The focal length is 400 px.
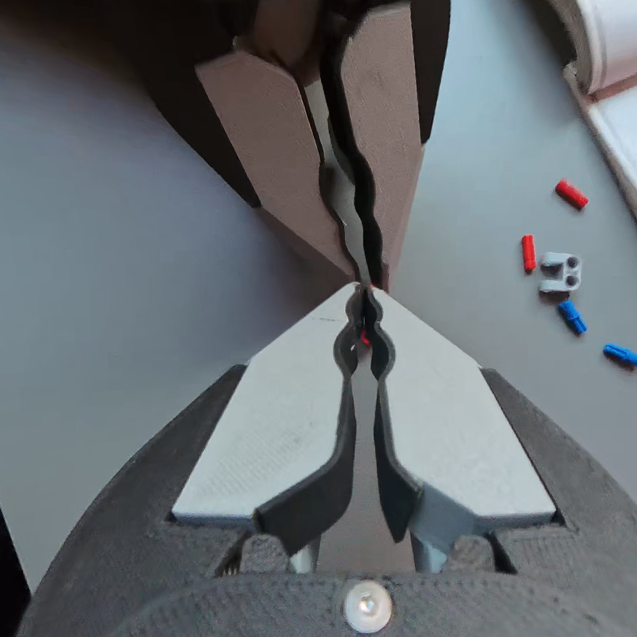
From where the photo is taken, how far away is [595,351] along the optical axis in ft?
0.536

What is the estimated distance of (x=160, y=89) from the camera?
113mm

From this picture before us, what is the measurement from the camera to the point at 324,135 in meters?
0.193

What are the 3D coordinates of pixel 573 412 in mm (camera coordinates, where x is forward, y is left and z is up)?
(162, -113, -41)

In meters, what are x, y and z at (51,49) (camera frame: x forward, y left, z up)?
(0.215, 0.125, 0.129)

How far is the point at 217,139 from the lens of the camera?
122 mm

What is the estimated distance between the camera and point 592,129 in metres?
0.172

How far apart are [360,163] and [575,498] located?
0.115 meters

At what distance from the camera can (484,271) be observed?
0.174 meters

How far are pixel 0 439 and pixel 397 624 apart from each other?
214 millimetres

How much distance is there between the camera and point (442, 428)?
0.251ft

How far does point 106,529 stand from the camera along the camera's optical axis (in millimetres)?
65

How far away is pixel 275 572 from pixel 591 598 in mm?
43

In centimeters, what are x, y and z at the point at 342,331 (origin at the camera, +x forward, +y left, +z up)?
(10.8, -0.8, -0.4)

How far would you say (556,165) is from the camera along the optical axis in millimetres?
174
